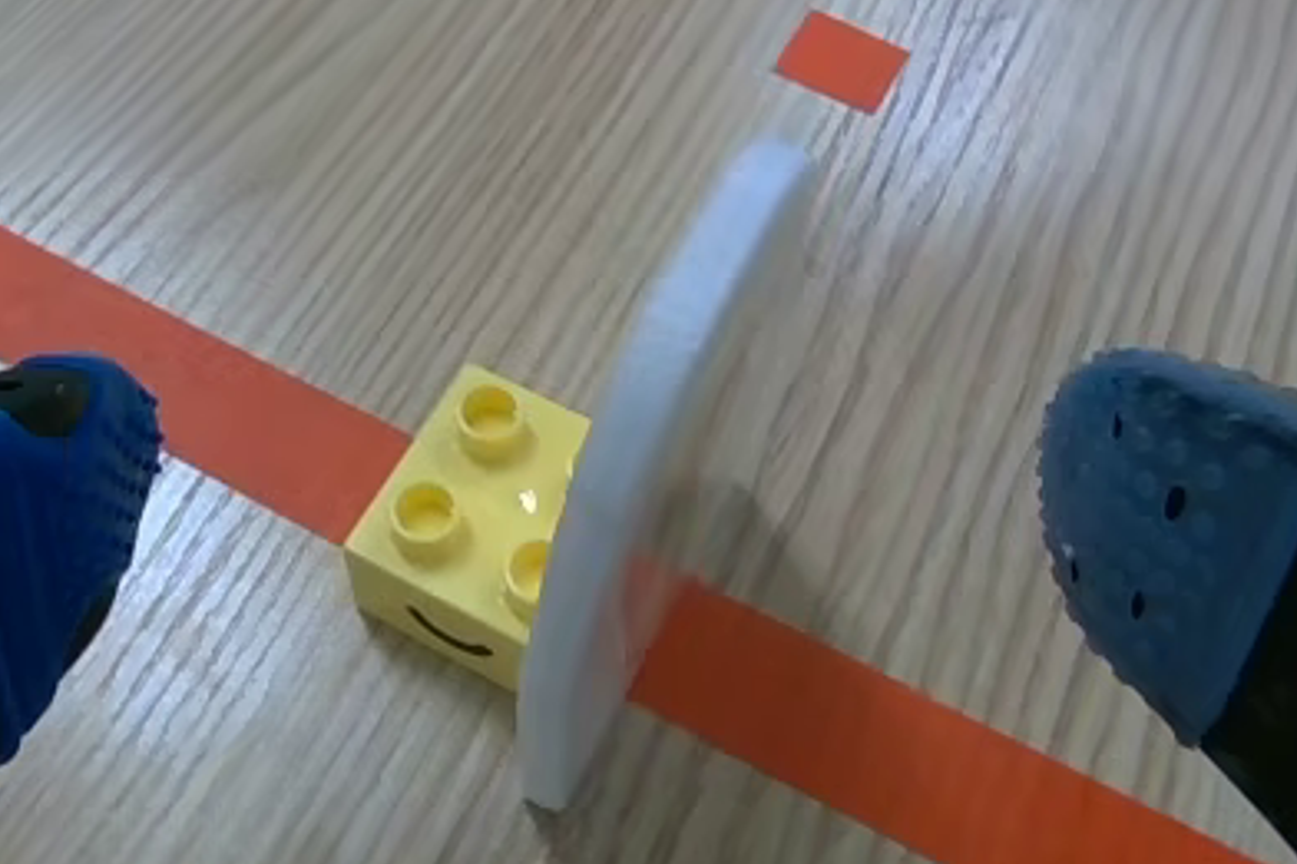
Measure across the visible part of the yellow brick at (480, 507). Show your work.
Physical span ≈ 3.5 cm
Opposite edges: (415, 643), (534, 396)
Span in pixels = √((534 − 415)² + (643 − 396)²) = 274 px
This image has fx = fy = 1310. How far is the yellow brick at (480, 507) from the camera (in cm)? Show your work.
Depth = focal length × physical span ÷ span in pixels = 1310 × 3.5 ÷ 274 = 16.7 cm
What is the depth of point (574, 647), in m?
0.120
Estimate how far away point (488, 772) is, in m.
0.164
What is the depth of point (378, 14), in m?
0.235
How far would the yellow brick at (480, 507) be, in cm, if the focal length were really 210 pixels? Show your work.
Depth = focal length × physical span ÷ span in pixels = 210 × 3.5 ÷ 274 = 2.7 cm
